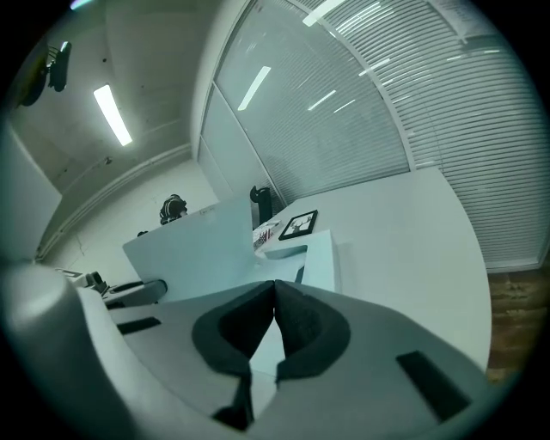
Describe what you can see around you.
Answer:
I'm looking through a wide fisheye view at an office-like room, with a gripper in the foreground over a pale table. A dark-framed flat item lies on the table near an upright panel, and a partition of glass and blinds stands behind it. Bright strip lights hang from the ceiling.
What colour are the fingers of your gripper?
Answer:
The gripper's fingers are black.
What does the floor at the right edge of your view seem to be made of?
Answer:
Wood or wood-look planks
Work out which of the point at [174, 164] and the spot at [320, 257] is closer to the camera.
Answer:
spot at [320, 257]
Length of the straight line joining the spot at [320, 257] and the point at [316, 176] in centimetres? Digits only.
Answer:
77.9
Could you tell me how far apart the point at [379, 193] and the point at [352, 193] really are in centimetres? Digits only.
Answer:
15.4
